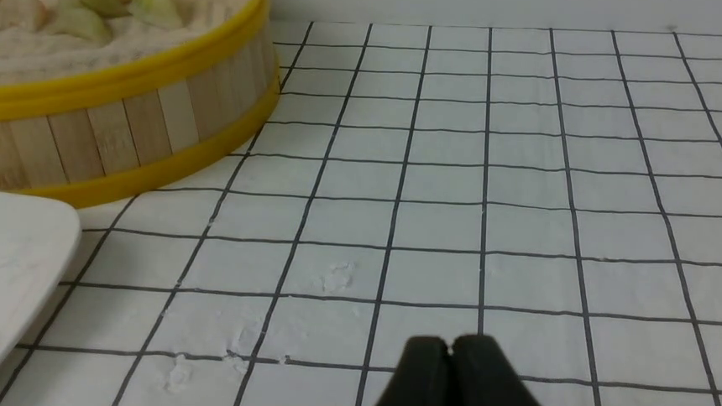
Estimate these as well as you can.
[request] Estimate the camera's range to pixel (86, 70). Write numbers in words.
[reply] nineteen inches
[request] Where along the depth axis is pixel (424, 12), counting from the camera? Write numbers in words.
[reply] twenty-three inches
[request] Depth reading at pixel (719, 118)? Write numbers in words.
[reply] eighteen inches
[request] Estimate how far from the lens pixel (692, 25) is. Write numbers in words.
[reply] twenty-two inches
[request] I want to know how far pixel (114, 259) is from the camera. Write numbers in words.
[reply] fifteen inches
